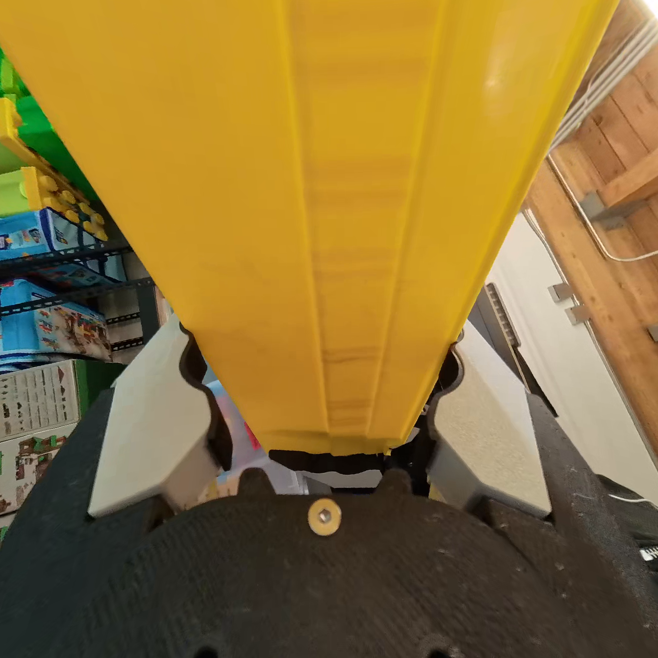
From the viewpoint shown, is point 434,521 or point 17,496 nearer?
point 434,521

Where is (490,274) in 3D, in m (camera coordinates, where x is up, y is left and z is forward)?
(0.348, -1.031, 1.758)

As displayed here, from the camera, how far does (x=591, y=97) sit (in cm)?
143.1

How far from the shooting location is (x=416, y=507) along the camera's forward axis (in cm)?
5.2

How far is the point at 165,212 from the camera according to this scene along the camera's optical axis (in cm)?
6.9

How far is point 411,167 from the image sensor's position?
0.198 ft

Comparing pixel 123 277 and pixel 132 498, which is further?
pixel 123 277

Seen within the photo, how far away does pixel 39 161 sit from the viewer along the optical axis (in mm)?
1035

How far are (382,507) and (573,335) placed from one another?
2.230m

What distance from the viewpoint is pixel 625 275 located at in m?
1.778

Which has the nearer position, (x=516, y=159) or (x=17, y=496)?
(x=516, y=159)

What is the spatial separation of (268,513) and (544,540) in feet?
0.167

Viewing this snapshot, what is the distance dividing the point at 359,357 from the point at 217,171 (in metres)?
0.079

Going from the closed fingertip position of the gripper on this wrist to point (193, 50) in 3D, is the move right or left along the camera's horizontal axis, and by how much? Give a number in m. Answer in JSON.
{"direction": "left", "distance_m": 0.023}

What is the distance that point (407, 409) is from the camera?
5.81 inches

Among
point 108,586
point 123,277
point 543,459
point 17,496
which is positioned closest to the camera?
point 108,586

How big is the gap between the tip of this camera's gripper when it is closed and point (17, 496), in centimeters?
112.4

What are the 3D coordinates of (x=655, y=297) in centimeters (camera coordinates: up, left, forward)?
(19.9, -206.6, 174.9)

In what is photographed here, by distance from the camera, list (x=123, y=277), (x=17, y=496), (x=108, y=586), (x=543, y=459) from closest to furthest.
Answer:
(x=108, y=586)
(x=543, y=459)
(x=17, y=496)
(x=123, y=277)

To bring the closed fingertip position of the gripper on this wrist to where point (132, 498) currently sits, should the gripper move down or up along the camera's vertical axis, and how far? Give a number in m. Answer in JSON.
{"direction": "down", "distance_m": 0.049}

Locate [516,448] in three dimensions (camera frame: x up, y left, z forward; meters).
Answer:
(-0.029, -0.045, 0.066)

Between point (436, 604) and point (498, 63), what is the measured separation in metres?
0.088

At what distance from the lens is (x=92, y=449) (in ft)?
0.214

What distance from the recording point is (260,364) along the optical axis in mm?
116

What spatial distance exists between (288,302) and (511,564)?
0.078m

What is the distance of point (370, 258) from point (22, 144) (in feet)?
5.120

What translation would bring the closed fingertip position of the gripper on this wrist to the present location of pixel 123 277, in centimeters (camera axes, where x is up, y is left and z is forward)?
(23.6, 99.1, 118.1)
